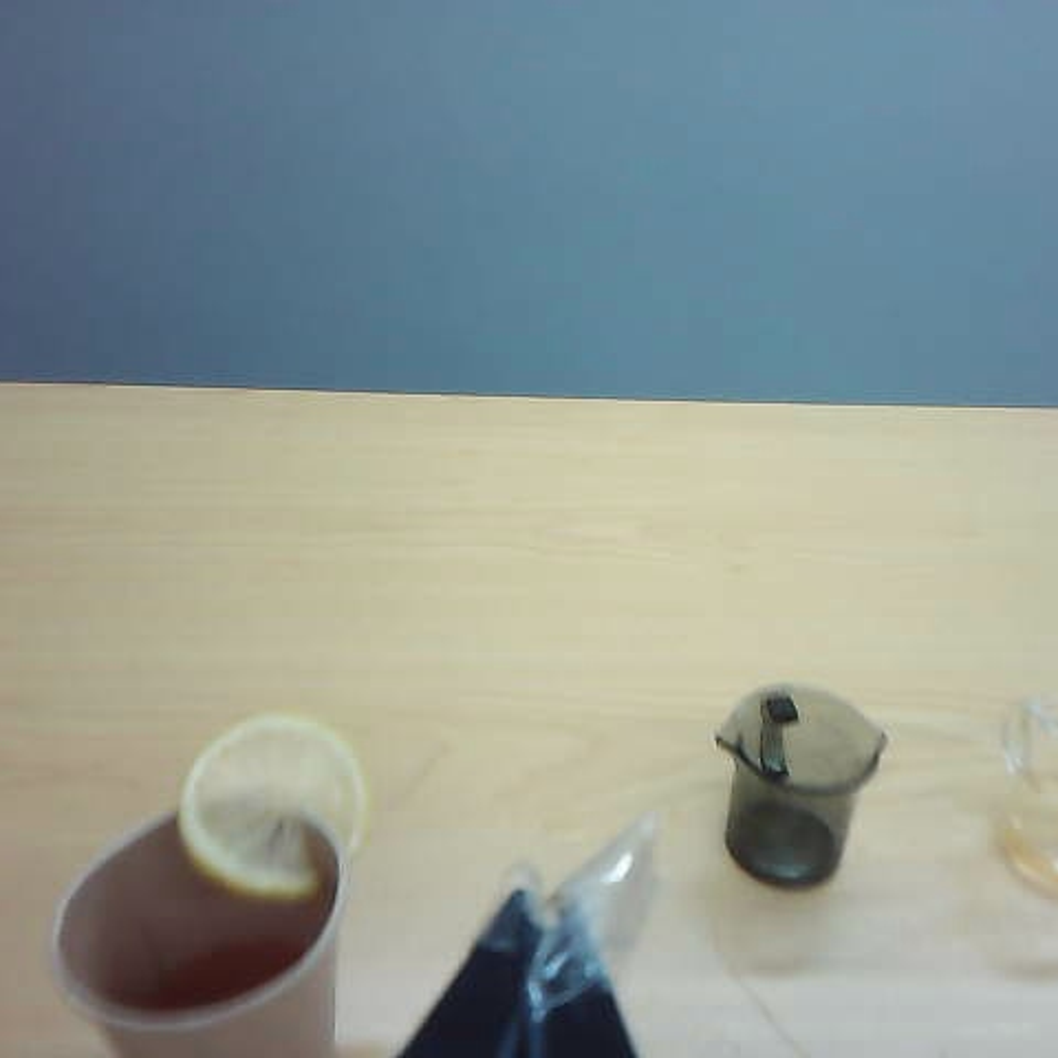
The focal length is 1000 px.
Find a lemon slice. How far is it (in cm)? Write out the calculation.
Location: (272, 803)
Edge pixels: (203, 869), (343, 741)
Apparent size = √((343 - 203)² + (869 - 741)²) = 190 px
True size ≈ 5.7 cm
Depth = focal length × true size / apparent size = 1000 × 5.7 / 190 = 30.0 cm
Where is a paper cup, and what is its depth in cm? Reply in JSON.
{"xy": [199, 970], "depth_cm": 31.7}
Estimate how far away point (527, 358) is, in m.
1.689
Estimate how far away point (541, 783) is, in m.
0.446
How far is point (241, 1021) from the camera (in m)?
0.258
